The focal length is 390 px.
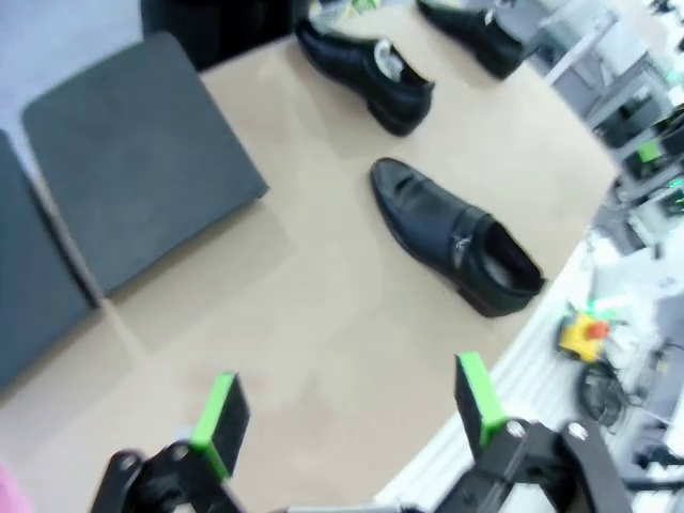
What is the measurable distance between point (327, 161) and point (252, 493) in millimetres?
429

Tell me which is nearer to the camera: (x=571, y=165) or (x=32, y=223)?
(x=32, y=223)

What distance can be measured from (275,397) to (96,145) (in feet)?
1.110

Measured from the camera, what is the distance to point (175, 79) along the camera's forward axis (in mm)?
382

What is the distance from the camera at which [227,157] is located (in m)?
0.403

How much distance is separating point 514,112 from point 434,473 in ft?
2.218

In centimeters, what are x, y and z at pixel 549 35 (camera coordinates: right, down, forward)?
(159.8, -177.1, 236.2)

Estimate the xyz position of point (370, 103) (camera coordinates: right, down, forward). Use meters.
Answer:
(0.038, -0.241, 0.551)

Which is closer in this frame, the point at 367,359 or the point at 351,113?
the point at 367,359

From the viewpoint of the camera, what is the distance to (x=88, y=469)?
322mm

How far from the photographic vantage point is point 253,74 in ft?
1.763

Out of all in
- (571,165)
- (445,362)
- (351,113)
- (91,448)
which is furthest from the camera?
(571,165)

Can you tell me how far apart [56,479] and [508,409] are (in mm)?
707

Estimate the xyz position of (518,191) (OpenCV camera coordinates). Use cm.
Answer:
(29.3, -11.9, 60.3)

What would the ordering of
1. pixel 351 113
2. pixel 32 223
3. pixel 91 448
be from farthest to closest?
pixel 351 113
pixel 91 448
pixel 32 223

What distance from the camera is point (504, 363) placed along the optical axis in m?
0.654

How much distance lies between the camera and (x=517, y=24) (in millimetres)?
2502

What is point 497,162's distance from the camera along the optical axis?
610mm

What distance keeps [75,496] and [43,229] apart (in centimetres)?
30.1

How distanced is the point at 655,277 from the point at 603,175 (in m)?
0.253

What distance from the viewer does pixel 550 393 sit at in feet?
2.166

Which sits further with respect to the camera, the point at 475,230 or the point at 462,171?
the point at 462,171

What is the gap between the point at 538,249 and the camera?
0.575m
